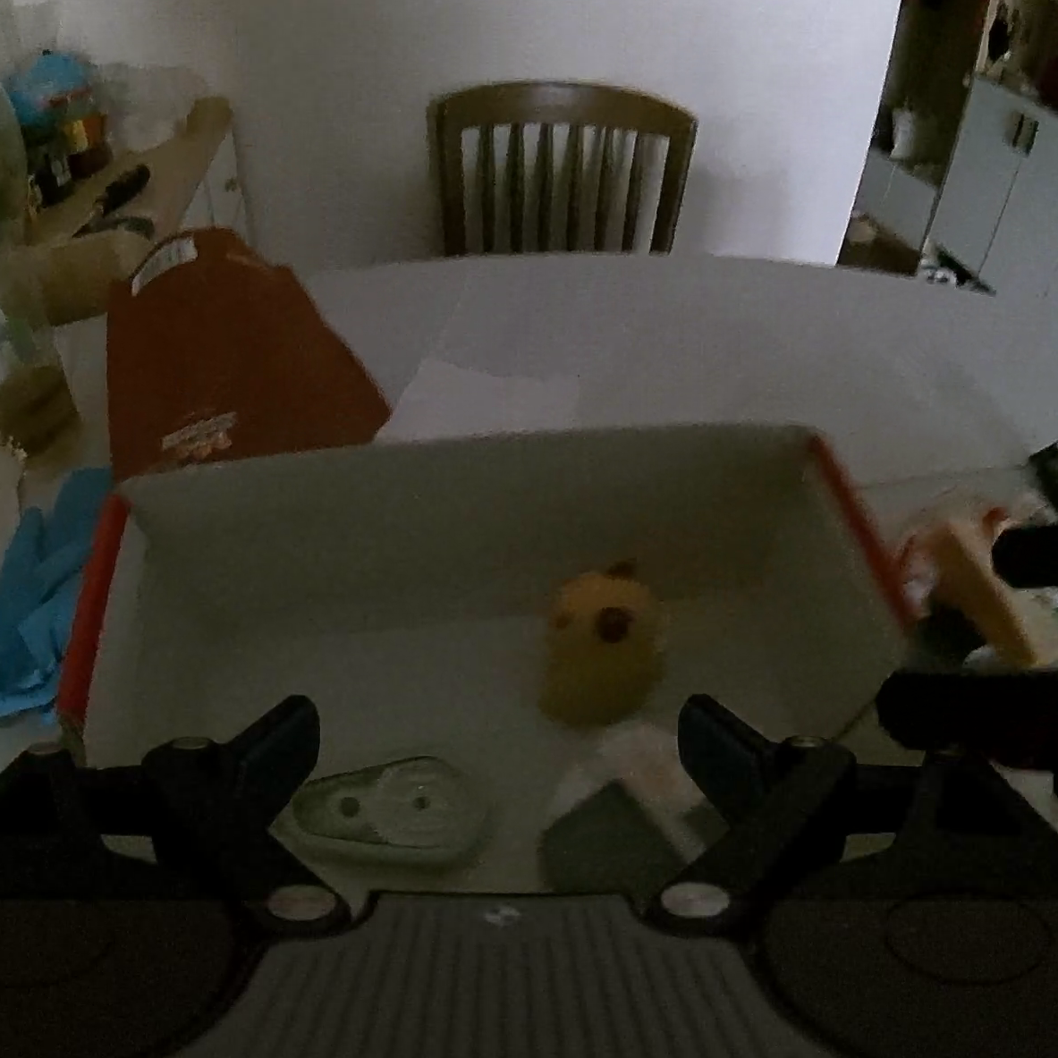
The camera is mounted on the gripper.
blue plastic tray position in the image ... Can't see any blue plastic tray
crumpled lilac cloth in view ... No
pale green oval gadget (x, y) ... (x=390, y=808)
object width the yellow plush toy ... 4.4 centimeters
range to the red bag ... 37.6 centimeters
